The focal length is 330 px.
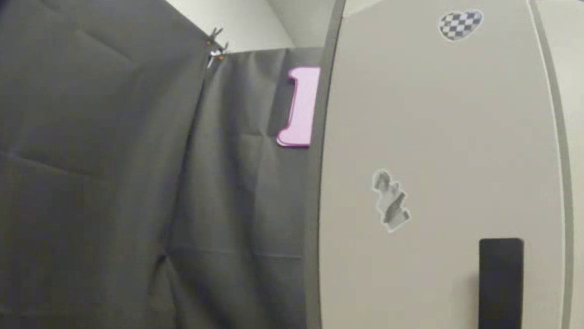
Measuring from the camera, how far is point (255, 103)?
1.216 meters

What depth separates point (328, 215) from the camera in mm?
385

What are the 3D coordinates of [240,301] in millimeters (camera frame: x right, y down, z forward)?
(-199, 474, 938)

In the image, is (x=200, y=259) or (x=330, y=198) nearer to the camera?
(x=330, y=198)

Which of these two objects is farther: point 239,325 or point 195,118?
point 195,118

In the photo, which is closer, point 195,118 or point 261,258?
point 261,258

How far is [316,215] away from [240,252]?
0.666m

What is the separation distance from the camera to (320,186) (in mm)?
409

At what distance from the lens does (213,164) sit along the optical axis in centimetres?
113.7

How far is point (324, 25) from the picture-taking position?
3084 millimetres

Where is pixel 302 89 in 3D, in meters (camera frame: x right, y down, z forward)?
(0.025, -0.317, 1.187)

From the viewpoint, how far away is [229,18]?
219.2cm

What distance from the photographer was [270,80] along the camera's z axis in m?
1.256

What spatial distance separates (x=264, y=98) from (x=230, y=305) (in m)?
0.830

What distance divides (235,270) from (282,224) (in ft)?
0.761

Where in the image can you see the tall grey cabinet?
(440, 224)

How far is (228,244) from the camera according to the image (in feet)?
3.301

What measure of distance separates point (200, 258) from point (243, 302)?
214 millimetres
